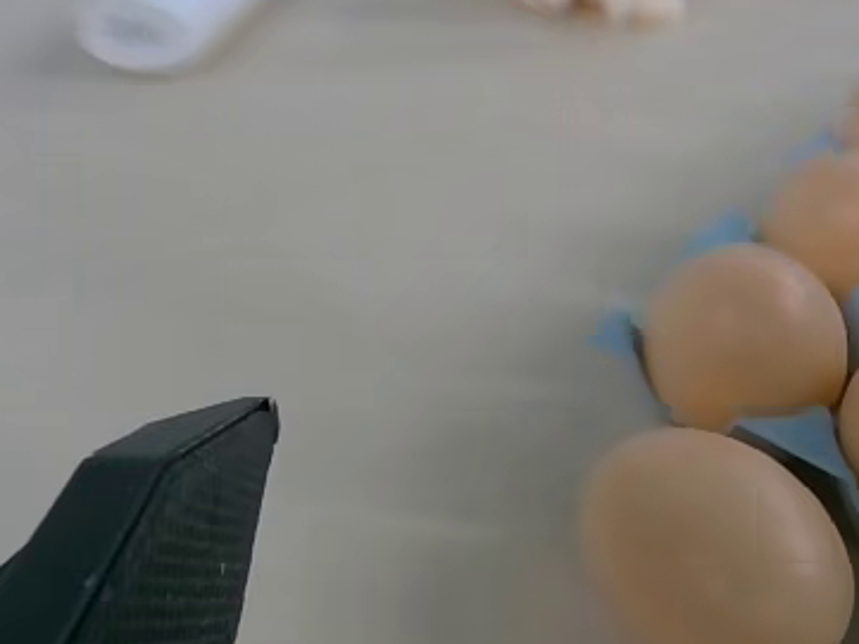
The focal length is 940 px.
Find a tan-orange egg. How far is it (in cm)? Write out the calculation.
Position in the image: (743, 326)
Edge pixels: (646, 356), (838, 312)
Size in the image = √((838 - 646)² + (356 - 312)²) = 197 px
Physical size ≈ 3.7 cm
Depth = focal length × physical size / size in the image = 940 × 3.7 / 197 = 17.7 cm
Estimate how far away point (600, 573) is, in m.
0.153
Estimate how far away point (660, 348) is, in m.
0.183
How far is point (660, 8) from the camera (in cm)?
39.7
